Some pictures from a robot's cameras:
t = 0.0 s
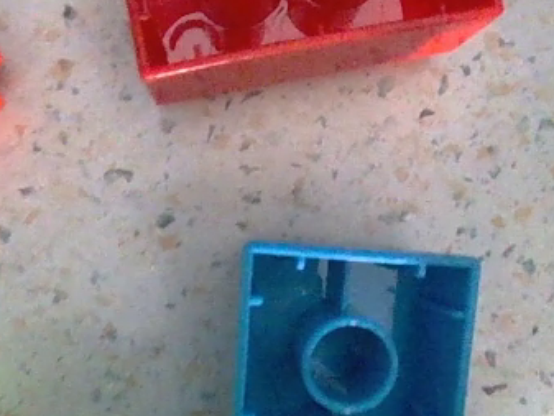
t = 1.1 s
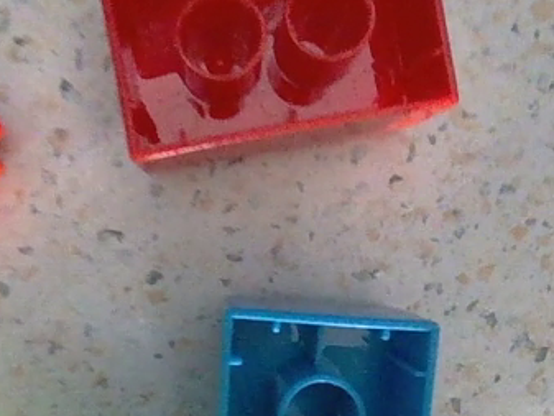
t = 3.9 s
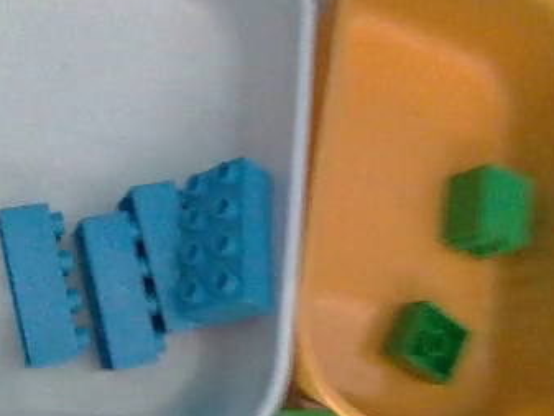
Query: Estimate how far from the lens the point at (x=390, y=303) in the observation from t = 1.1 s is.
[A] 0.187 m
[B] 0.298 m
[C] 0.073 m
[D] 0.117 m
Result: D
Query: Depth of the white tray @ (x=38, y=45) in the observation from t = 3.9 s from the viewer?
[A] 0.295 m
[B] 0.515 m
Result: A
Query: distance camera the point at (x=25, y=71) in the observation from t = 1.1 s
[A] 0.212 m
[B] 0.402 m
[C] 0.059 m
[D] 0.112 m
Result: D
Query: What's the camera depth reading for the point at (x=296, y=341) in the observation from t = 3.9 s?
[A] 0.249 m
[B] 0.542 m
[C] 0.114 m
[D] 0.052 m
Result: A
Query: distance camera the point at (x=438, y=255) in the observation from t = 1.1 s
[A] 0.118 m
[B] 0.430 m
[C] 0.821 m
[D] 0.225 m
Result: A
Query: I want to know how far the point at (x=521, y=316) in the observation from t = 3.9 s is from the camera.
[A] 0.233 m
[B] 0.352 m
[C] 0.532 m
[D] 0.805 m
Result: B
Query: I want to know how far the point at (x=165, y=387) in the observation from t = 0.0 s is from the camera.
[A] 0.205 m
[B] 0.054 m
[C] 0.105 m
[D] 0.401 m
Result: C
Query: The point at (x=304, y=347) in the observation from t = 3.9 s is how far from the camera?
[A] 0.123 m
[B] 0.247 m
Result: B
